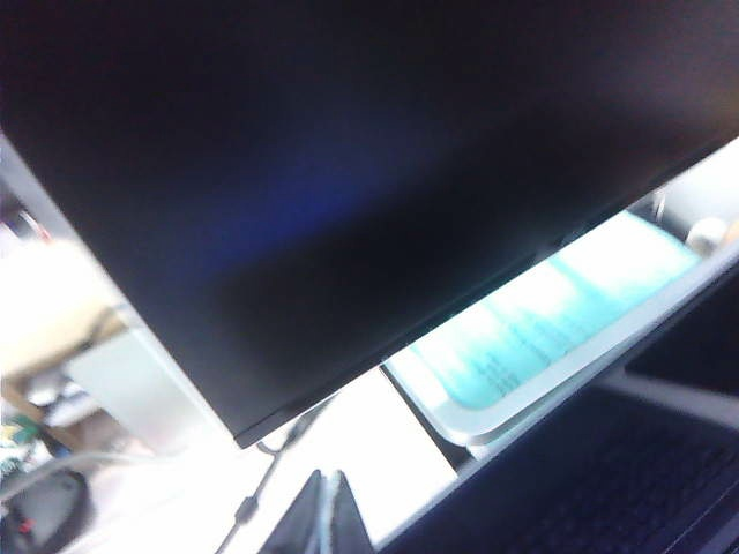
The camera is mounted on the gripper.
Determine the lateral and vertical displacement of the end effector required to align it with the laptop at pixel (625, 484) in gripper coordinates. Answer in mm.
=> right: 195 mm, down: 254 mm
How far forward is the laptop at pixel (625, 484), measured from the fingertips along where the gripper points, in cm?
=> 21.4 cm
